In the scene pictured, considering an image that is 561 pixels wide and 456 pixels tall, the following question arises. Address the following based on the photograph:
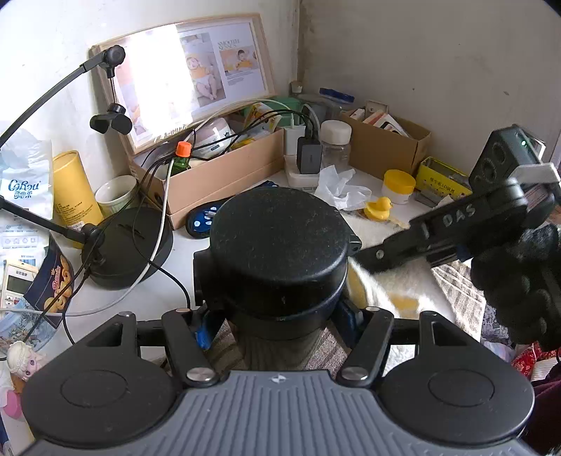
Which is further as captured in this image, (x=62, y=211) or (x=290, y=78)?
(x=290, y=78)

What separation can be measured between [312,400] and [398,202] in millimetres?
493

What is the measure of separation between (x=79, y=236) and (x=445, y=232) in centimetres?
39.0

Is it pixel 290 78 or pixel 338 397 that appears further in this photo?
pixel 290 78

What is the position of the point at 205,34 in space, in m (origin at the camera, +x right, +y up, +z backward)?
(-0.147, 0.406, -0.407)

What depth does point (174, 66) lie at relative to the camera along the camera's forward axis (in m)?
0.40

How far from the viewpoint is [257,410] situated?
0.05 meters

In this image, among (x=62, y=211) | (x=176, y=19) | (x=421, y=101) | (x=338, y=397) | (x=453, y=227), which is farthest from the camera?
(x=421, y=101)

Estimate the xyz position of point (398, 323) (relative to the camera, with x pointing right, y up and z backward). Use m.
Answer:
(0.049, -0.037, -0.095)

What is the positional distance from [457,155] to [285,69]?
20.00 inches

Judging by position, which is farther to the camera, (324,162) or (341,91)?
(341,91)

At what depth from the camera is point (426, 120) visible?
1.654 ft

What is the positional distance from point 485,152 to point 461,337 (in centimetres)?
17.4

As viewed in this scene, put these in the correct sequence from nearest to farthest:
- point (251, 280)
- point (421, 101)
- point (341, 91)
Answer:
1. point (251, 280)
2. point (421, 101)
3. point (341, 91)

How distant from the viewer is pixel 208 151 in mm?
441

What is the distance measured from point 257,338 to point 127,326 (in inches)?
2.11

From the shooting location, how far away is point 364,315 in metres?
0.10

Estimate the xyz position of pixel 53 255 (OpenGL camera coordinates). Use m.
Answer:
(-0.320, -0.030, -0.273)

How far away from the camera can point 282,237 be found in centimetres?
9.8

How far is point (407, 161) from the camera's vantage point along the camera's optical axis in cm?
47.8

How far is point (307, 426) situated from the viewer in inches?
1.65

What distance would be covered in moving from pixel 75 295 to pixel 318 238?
0.39 meters

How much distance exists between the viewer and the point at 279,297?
87mm
